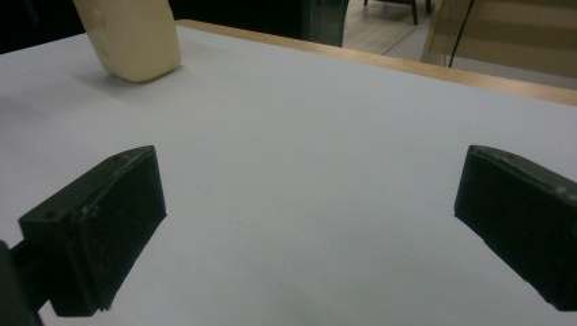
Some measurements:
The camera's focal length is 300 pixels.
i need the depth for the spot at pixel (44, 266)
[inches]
2.2 inches
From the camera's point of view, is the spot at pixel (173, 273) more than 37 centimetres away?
no
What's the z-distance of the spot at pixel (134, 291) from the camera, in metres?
0.163 metres
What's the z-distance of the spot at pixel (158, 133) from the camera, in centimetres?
28.5 centimetres
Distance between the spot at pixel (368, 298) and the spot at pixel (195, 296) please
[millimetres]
93 millimetres
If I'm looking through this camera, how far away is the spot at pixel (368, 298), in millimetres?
157 millimetres
